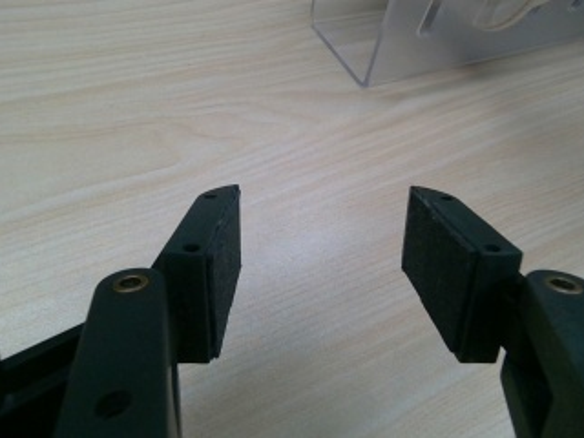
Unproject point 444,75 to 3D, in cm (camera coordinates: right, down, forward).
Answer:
(9.1, -8.5, 23.3)

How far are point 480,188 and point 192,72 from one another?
15.7cm

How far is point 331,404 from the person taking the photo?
0.126 metres

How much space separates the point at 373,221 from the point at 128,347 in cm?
12.6

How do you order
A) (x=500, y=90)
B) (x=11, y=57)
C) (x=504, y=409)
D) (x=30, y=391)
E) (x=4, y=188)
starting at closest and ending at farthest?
(x=30, y=391)
(x=504, y=409)
(x=4, y=188)
(x=11, y=57)
(x=500, y=90)

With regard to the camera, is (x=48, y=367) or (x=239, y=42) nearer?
(x=48, y=367)

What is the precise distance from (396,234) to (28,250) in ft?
0.463

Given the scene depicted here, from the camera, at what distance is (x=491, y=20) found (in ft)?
0.665

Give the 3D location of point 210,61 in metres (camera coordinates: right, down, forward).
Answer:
(-0.044, -0.085, 0.214)

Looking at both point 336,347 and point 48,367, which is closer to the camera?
point 48,367

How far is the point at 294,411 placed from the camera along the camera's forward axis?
12.4 cm

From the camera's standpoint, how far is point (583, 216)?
185mm

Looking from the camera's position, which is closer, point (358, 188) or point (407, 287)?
point (407, 287)

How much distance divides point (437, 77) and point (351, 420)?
0.636 feet

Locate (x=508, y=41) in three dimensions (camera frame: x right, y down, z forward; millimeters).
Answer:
(133, -109, 240)

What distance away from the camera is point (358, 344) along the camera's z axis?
0.138m

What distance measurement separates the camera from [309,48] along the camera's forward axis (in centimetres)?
23.2

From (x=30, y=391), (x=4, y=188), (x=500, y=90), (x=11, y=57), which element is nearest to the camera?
(x=30, y=391)

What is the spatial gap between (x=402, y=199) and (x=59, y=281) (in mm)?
140

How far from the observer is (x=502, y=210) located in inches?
7.13

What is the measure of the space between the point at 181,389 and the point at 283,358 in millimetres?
34

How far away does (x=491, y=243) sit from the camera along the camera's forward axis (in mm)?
75

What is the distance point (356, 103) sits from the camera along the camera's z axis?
210 mm
